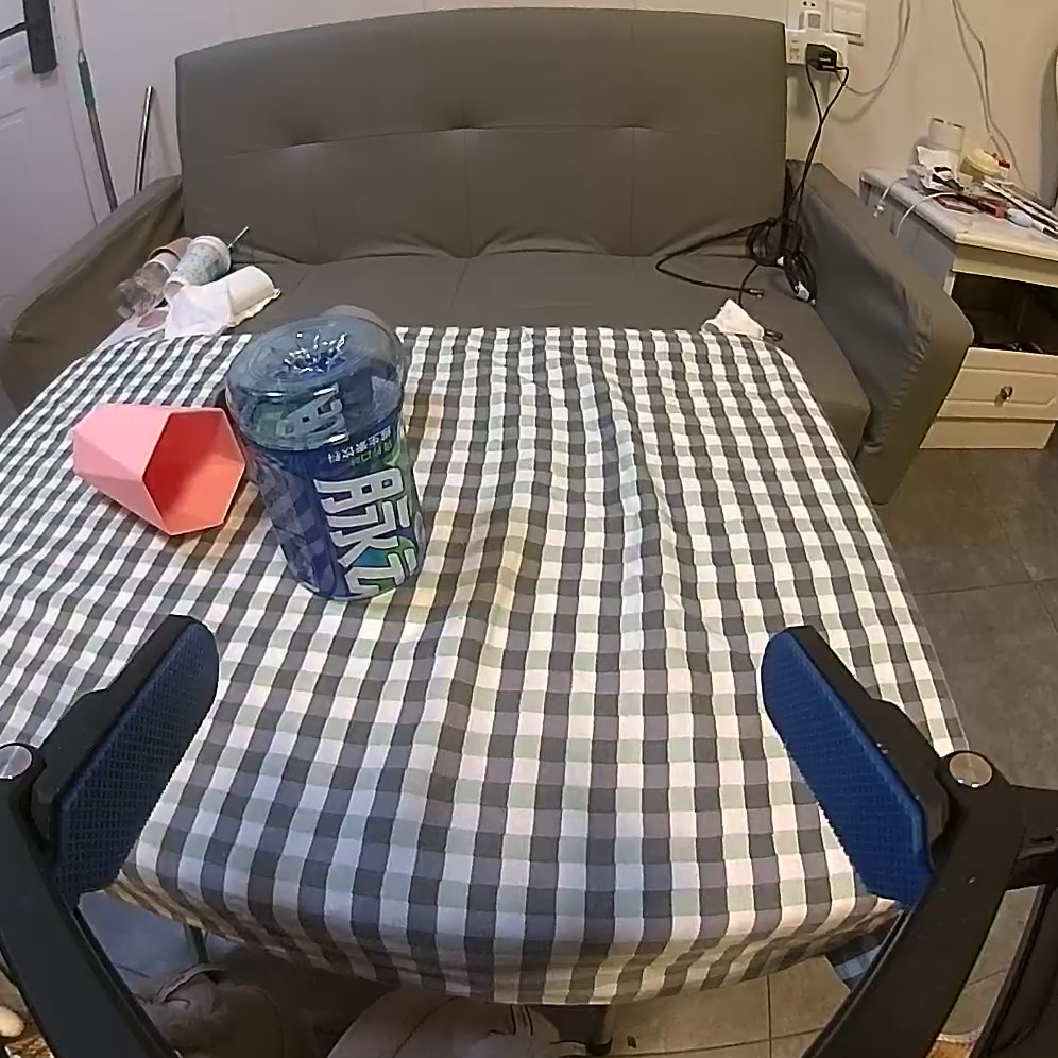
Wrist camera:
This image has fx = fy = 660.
### A crop window starts centred on the image; to move it farther from the nightstand @ column 1014, row 296, should it slide left or right?
left

### Sorting objects by depth in ascending order, with depth measured from the camera, which comes first, the pink faceted cup @ column 161, row 466 or the nightstand @ column 1014, row 296?
the pink faceted cup

### If a grayscale depth render shows close things white and distant things black, which would be blacker, the nightstand @ column 1014, row 296 or the blue plastic jar @ column 331, row 456?
the nightstand

### If the gripper is at the image centre, which way, left or right, must it move in the image to reach the nightstand @ column 1014, row 296?
right

### When a scanner sweeps this picture from top to bottom, does it reach the blue plastic jar @ column 331, row 456 later than the nightstand @ column 1014, row 296?
yes

